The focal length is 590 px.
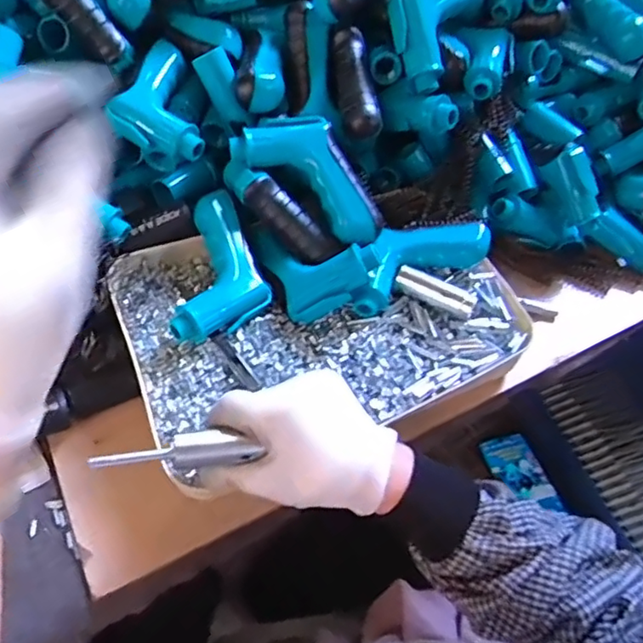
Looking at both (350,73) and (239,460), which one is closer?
(239,460)

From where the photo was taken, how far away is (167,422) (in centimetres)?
42.9

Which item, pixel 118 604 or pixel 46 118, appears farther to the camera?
pixel 118 604

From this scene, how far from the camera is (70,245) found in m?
0.208

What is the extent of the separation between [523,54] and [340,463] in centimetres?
44.1

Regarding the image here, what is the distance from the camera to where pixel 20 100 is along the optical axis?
0.644ft

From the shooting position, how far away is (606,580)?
0.380m

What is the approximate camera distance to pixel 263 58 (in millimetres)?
538

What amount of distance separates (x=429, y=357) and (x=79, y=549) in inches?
11.95

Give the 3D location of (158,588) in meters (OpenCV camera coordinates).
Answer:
(-0.118, 0.193, 0.428)

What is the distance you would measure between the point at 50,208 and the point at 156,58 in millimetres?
399

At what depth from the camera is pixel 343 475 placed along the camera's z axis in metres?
0.382

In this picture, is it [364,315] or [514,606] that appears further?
[364,315]

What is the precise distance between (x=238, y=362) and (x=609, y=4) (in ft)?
1.860

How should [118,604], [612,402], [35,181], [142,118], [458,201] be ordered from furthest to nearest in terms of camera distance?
1. [612,402]
2. [458,201]
3. [142,118]
4. [118,604]
5. [35,181]

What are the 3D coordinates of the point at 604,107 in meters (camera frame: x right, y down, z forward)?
(0.307, -0.232, 0.643)

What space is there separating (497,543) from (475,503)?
3.3 cm

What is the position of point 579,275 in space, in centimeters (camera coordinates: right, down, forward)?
(26.7, -4.8, 61.3)

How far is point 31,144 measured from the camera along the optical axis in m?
0.199

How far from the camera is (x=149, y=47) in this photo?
54.8 cm

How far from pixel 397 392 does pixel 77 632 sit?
0.282 metres

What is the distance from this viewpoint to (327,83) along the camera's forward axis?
1.808 feet

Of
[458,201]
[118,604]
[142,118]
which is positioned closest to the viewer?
[118,604]
